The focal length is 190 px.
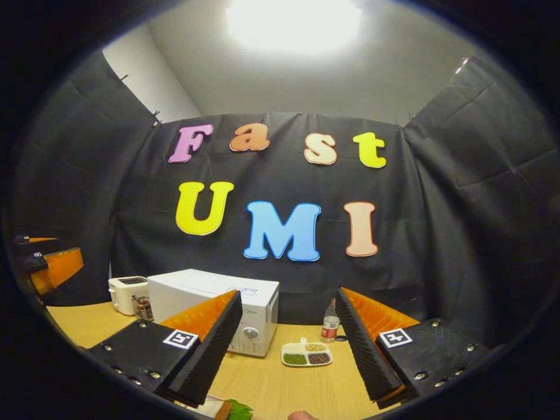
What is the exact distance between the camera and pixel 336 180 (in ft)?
2.889

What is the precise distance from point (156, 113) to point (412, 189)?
1.831m

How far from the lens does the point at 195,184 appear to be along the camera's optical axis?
90.9 centimetres

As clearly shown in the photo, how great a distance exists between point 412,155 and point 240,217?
100.6 centimetres

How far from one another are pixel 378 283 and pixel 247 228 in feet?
2.252

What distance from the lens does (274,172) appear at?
0.906 m

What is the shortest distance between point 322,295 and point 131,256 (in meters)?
1.091

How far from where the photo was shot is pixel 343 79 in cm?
151.1

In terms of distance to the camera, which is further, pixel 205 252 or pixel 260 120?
pixel 260 120

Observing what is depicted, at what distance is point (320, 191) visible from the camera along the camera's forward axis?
87.2cm

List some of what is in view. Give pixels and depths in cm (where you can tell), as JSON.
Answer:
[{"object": "microwave", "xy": [255, 315], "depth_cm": 40.4}, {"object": "table", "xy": [275, 385]}]

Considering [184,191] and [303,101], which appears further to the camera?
[303,101]

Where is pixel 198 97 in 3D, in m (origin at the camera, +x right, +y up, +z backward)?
(-1.175, 1.807, -1.983)

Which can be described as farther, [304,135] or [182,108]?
[182,108]

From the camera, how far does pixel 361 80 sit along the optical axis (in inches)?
57.64

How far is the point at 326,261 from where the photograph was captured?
78.0 centimetres

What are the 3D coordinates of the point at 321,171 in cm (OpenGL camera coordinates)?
(20.8, 21.9, -89.9)

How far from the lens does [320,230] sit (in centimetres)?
82.0
